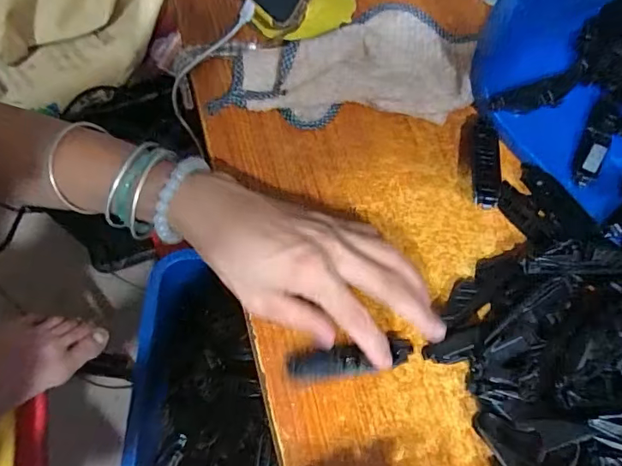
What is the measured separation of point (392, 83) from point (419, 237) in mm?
118

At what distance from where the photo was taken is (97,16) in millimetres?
772

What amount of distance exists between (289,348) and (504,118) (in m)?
0.237

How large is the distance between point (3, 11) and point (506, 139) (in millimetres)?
664

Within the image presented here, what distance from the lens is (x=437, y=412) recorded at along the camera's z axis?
11.79 inches

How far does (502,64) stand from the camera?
36.7cm

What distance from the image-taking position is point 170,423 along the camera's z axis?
2.064 feet

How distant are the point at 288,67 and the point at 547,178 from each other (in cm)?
20.9

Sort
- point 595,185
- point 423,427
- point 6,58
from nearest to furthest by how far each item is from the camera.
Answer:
point 423,427
point 595,185
point 6,58

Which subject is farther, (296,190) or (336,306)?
(296,190)

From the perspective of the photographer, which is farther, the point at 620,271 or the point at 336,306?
the point at 620,271

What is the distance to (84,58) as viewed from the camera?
0.739 meters

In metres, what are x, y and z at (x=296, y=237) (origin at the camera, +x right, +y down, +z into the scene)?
(-0.008, 0.003, 0.272)

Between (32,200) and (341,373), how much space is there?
0.768ft

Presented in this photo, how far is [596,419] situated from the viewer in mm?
264

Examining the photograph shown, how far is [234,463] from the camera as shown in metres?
0.596

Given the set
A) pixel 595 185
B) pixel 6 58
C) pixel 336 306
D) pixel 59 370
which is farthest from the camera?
pixel 6 58

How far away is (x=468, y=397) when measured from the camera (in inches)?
11.91

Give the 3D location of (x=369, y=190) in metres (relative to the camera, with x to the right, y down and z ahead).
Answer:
(0.044, -0.031, 0.359)

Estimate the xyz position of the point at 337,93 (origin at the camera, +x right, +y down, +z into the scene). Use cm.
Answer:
(2.1, -10.5, 36.9)

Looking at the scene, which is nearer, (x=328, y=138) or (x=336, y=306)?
(x=336, y=306)

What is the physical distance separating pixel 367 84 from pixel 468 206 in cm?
11.8

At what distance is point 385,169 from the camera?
1.205 ft
